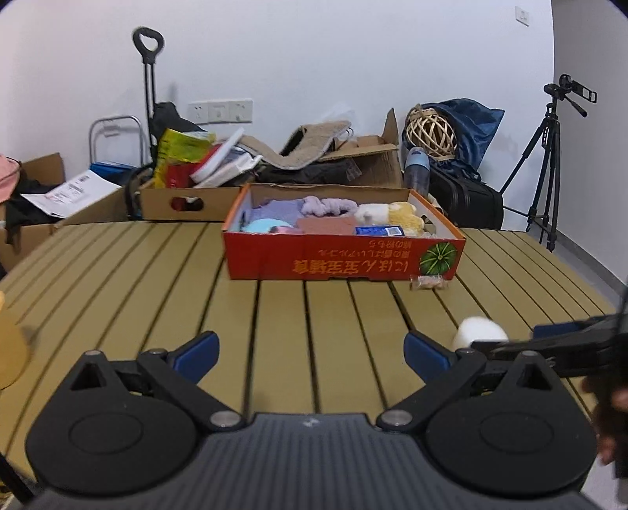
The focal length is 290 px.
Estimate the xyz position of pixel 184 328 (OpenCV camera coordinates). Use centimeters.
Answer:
(-14.2, 7.4, 29.9)

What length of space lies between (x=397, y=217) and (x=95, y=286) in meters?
0.502

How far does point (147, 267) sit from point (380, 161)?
601mm

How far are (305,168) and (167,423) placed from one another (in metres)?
0.615

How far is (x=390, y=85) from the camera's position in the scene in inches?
37.24

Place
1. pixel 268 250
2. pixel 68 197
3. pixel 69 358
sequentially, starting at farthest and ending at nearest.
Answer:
pixel 68 197 → pixel 268 250 → pixel 69 358

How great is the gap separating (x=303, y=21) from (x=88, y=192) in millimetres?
975

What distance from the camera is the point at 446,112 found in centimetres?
85.1

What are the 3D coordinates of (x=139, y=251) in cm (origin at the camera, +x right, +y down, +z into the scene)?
(-29.6, -1.8, 44.0)

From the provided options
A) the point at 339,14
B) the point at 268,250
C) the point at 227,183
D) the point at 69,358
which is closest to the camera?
the point at 69,358

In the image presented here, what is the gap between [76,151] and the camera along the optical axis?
3.146ft

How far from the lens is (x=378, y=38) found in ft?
2.786

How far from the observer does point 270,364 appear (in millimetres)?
266

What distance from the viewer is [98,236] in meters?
0.486

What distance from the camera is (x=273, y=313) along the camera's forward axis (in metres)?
0.330

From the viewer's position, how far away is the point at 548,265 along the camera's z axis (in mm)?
473

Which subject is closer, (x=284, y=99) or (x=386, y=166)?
(x=386, y=166)

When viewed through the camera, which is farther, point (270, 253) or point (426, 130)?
point (426, 130)

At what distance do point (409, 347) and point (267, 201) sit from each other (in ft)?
1.566

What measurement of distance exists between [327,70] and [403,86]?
0.979 feet

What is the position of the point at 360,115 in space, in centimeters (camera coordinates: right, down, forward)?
(18.3, -55.6, 100.7)

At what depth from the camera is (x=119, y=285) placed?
0.353 m

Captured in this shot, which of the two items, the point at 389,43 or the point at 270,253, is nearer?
the point at 270,253
